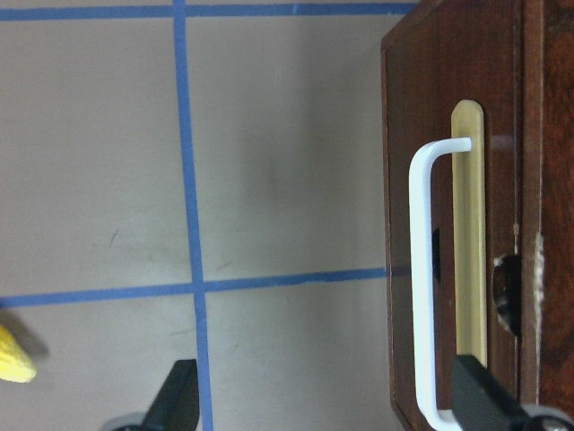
Need to know: does aligning with the handle require a leftward move of the jaws? Return a boolean.
Answer: False
Measured only along the gripper's pointing direction, how far away from the fingertips is the handle?
Answer: 7.4 cm
